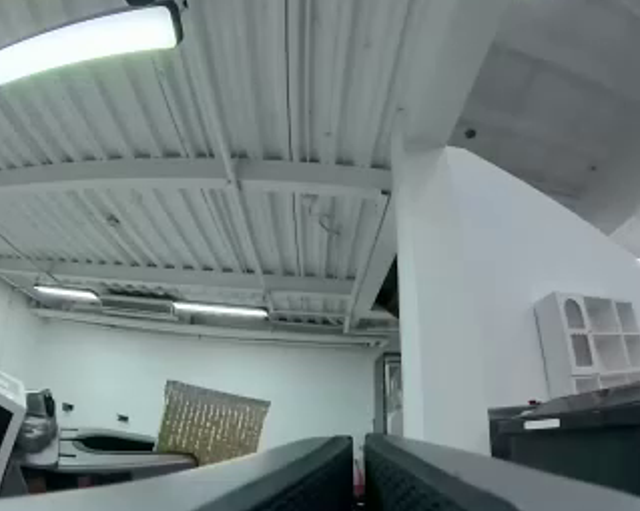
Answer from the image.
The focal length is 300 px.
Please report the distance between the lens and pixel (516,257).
2.21 meters

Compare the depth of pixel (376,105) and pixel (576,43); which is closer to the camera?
pixel (376,105)

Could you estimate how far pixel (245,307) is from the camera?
3.56 meters

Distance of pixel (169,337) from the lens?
4.39 meters

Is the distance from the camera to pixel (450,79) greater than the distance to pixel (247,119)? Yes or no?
no

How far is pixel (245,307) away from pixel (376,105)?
2.71 meters

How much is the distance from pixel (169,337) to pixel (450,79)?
4.77 meters

